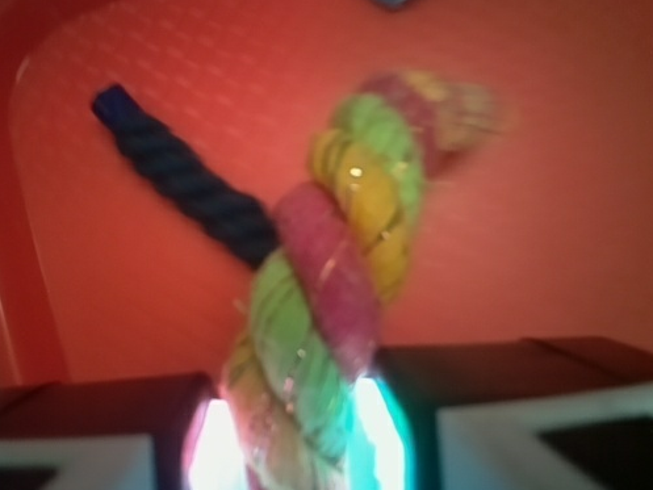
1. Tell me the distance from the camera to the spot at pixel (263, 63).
140 millimeters
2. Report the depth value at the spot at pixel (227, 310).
138 millimeters
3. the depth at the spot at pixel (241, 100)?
139 millimeters
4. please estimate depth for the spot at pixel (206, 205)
134 millimeters
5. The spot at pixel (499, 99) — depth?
141 millimeters
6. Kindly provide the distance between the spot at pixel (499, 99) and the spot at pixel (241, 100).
84 millimeters
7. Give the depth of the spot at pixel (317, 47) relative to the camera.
140 millimeters
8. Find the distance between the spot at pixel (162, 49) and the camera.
139 millimeters
